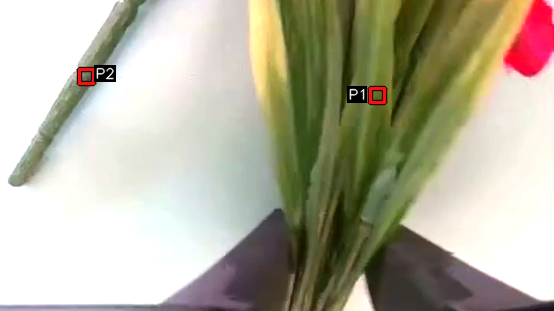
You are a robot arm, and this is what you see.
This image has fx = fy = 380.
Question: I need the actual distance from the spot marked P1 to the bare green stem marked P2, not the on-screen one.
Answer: Roughly 7.0 cm

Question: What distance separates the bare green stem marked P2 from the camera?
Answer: Roughly 9.5 cm

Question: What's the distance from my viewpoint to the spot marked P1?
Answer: Roughly 7.9 cm

